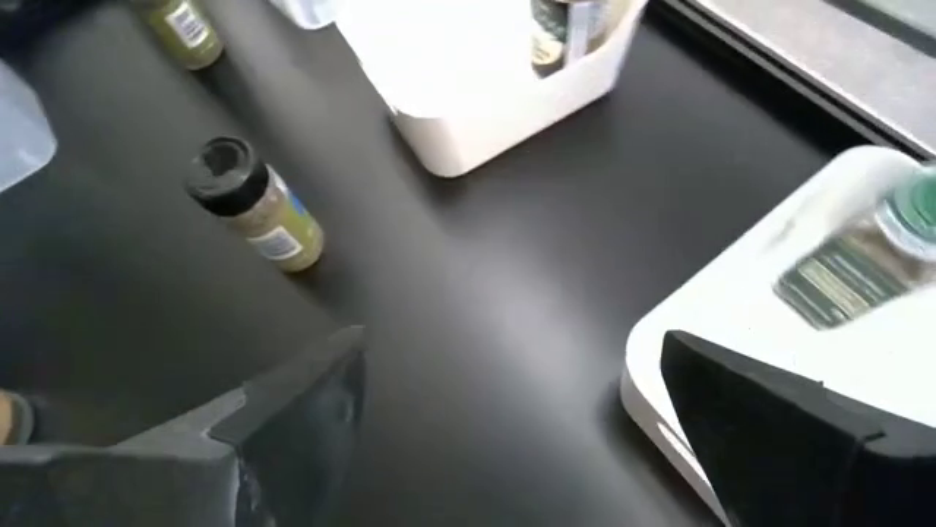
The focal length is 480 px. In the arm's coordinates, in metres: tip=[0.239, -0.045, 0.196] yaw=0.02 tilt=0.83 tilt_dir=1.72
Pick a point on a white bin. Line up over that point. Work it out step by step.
White bin: pixel (440, 46)
Going straight down, the gripper lands at: (542, 445)
Error right in the image ~ -0.067 m
Error up in the image ~ 0.318 m
Image right, in the arm's axes = (cos(yaw), sin(yaw)) = (cos(0.02), sin(0.02)) = (1.000, 0.020)
Image up, in the arm's axes = (-sin(yaw), cos(yaw)) = (-0.020, 1.000)
Move = error right * image right + error up * image up = -0.067 * (1.000, 0.020) + 0.318 * (-0.020, 1.000) = (-0.073, 0.317) m
Goal = tip + move = (0.239, -0.045) + (-0.073, 0.317) = (0.166, 0.272) m
Length of the move = sqrt((-0.073)**2 + 0.317**2) = 0.325 m
Lined up already (within 0.02 m)? 0.325 >= 0.02, so no
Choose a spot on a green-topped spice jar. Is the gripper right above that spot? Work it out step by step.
Green-topped spice jar: pixel (872, 264)
Going straight down, the gripper lands at: (542, 445)
Error right in the image ~ 0.168 m
Error up in the image ~ 0.074 m
Image right, in the arm's axes = (cos(yaw), sin(yaw)) = (cos(0.02), sin(0.02)) = (1.000, 0.020)
Image up, in the arm's axes = (-sin(yaw), cos(yaw)) = (-0.020, 1.000)
Move = error right * image right + error up * image up = 0.168 * (1.000, 0.020) + 0.074 * (-0.020, 1.000) = (0.167, 0.077) m
Goal = tip + move = (0.239, -0.045) + (0.167, 0.077) = (0.406, 0.032) m
Length of the move = sqrt(0.167**2 + 0.077**2) = 0.184 m
Lined up (within 0.02 m)? 0.184 >= 0.02, so no
